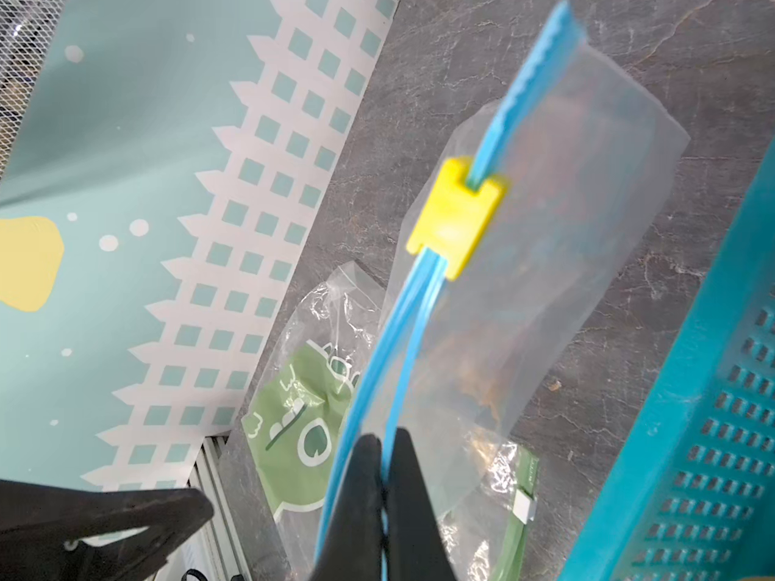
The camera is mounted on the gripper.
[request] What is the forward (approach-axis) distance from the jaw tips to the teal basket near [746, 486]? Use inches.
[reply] 2.1 inches.
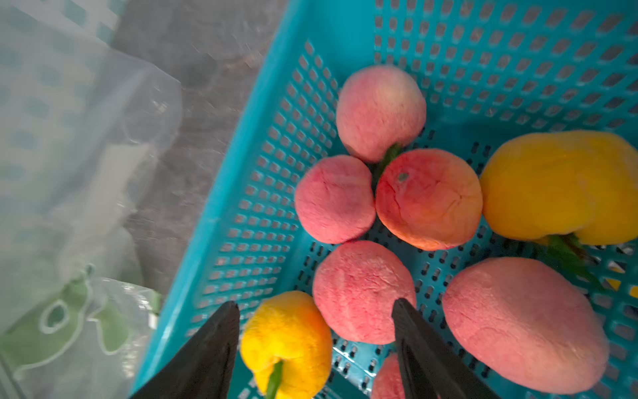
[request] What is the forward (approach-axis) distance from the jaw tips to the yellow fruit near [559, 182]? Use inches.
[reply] 1.9 inches.
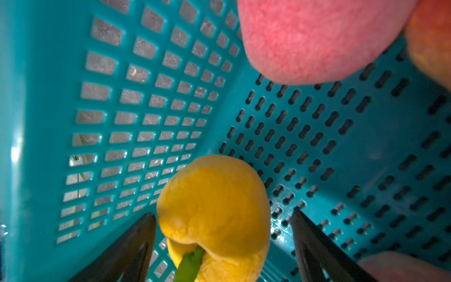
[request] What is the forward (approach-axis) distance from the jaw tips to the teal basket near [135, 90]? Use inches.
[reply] 0.4 inches.
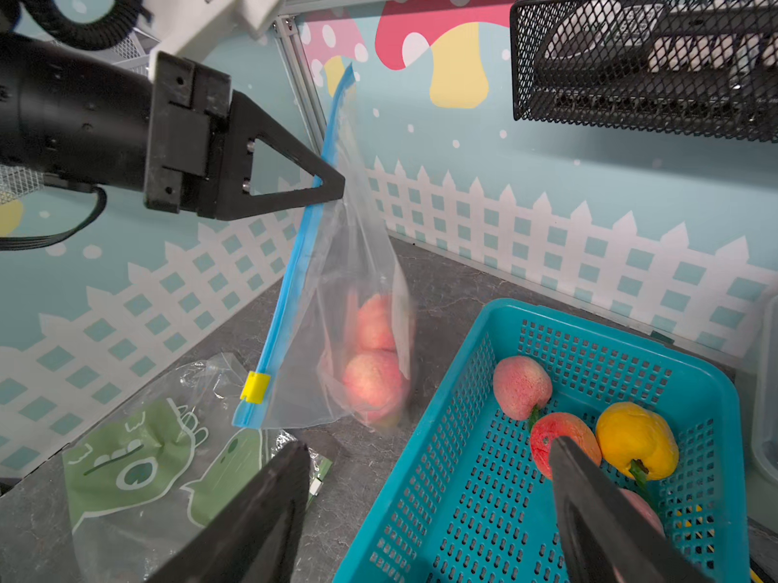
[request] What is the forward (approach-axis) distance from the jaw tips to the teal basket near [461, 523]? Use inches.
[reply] 5.9 inches.
